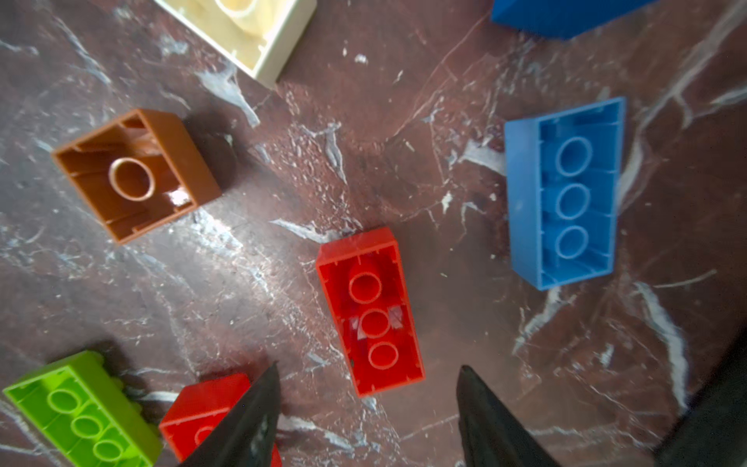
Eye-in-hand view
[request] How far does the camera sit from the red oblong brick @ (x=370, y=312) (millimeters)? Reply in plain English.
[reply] The depth of the red oblong brick @ (x=370, y=312) is 108 millimeters.
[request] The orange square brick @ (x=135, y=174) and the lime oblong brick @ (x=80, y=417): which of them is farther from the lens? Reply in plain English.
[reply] Comparing the lime oblong brick @ (x=80, y=417) and the orange square brick @ (x=135, y=174), the more distant object is the lime oblong brick.
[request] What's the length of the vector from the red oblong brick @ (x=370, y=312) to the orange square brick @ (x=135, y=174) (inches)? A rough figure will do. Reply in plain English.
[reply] Between the red oblong brick @ (x=370, y=312) and the orange square brick @ (x=135, y=174), the distance is 4 inches.
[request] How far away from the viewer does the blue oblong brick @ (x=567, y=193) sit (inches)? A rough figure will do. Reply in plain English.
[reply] In camera coordinates, the blue oblong brick @ (x=567, y=193) has a depth of 4 inches.
